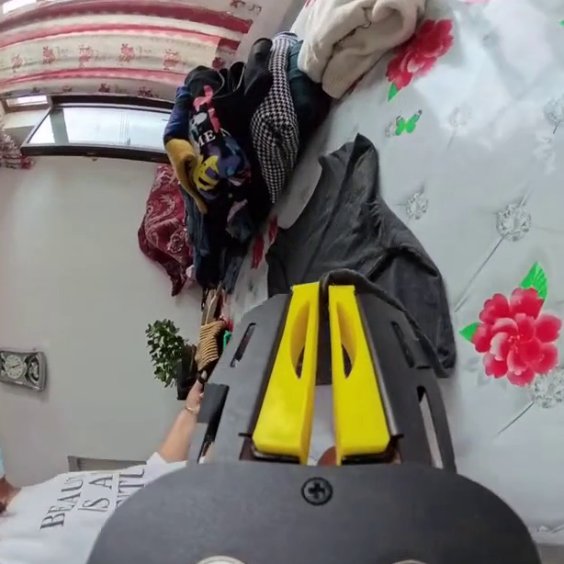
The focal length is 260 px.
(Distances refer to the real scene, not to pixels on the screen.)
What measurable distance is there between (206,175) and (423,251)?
0.535 metres

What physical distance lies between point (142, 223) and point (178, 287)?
0.694m

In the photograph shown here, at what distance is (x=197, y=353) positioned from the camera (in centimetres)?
148.7

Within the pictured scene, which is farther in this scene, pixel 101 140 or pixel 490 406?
pixel 101 140

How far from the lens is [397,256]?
0.325 metres

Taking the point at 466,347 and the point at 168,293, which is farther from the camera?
the point at 168,293

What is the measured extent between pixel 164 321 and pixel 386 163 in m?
1.660

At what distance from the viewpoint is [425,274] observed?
0.278 metres

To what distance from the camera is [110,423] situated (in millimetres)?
1733

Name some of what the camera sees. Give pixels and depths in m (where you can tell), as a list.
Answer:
- person [40, 522]
- plant [166, 347]: 1.723 m
- gray long sleeve [366, 236]: 0.392 m
- cream garment [362, 16]

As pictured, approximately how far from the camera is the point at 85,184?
1.947 meters

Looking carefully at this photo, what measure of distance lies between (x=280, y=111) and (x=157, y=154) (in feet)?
6.462

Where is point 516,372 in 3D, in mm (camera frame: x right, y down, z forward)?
(212, 82, 163)

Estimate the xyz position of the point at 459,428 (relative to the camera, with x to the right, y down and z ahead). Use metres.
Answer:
(0.185, 0.156, 0.204)

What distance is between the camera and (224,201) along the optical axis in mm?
923

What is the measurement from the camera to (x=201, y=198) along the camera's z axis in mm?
735

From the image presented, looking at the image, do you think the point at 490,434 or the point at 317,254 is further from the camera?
the point at 317,254

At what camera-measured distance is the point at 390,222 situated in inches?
13.33
